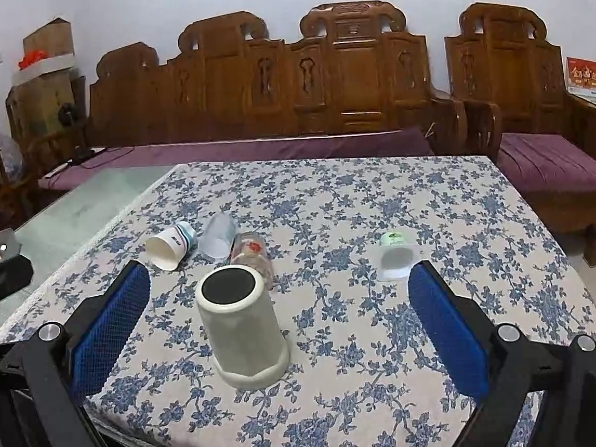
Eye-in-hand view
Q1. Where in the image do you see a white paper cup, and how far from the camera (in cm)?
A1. 170,244, 51.9cm

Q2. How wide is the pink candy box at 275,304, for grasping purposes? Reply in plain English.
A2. This image doesn't seem to have a pink candy box in it.

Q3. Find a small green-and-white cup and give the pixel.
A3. 395,255

